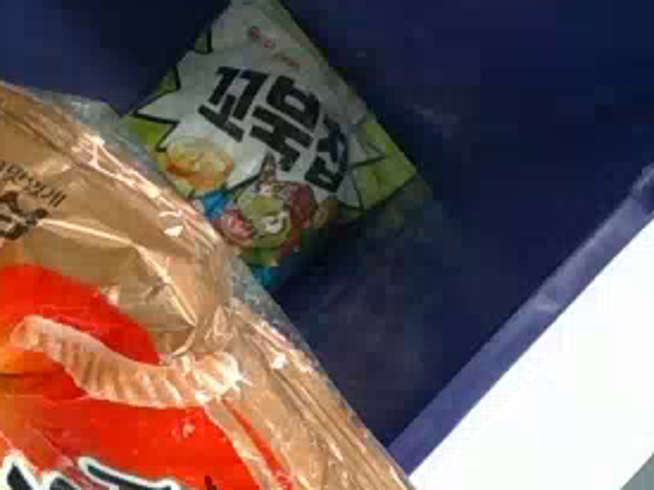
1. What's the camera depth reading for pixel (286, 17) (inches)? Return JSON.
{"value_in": 12.8}
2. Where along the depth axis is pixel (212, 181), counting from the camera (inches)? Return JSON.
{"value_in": 12.1}
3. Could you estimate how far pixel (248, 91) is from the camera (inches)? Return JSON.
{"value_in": 12.4}
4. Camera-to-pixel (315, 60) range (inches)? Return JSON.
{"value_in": 12.7}
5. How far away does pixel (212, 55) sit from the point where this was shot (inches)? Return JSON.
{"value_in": 12.4}
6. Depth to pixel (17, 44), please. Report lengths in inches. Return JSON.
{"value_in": 12.1}
